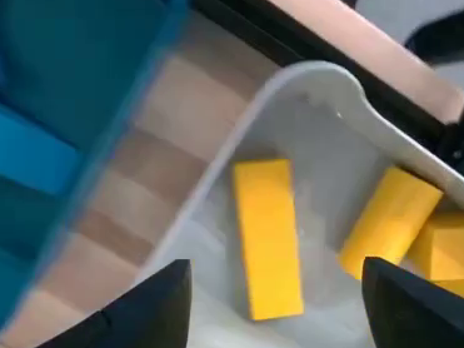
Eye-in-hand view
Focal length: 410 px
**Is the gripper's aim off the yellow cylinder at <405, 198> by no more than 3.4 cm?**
No

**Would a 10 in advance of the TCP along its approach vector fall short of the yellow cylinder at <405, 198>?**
No

